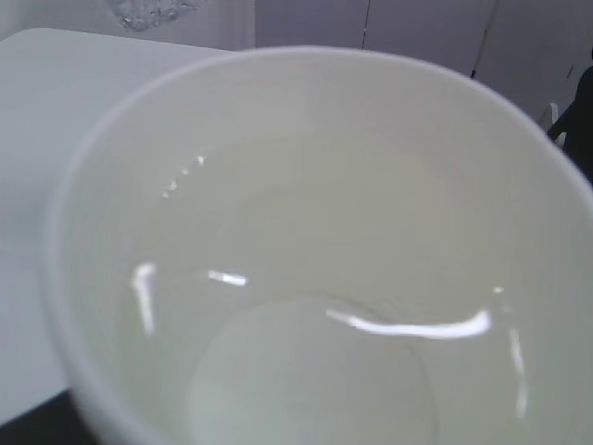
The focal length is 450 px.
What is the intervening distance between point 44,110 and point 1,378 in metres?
0.278

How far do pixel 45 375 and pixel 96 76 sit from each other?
1.140 feet

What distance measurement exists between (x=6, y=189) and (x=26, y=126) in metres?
0.092

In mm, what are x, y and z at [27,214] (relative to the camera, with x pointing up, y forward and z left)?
(-5, 321, 188)

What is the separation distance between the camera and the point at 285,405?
8.59 inches

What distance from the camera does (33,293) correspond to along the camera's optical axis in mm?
270

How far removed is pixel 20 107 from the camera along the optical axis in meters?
0.429

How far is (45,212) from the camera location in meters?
0.318

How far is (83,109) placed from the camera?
17.04 inches

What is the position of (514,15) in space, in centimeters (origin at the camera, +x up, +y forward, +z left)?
(54.5, 130.7, -62.0)

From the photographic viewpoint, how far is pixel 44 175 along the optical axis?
0.353 meters

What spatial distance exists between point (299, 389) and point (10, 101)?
40.1 centimetres

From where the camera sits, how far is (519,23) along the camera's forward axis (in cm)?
132.5

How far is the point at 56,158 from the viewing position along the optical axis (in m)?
0.372

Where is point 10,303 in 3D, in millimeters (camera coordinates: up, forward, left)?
(-55, 264, 164)

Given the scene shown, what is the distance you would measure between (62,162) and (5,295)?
13.5cm

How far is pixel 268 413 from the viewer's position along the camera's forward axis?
21.5cm
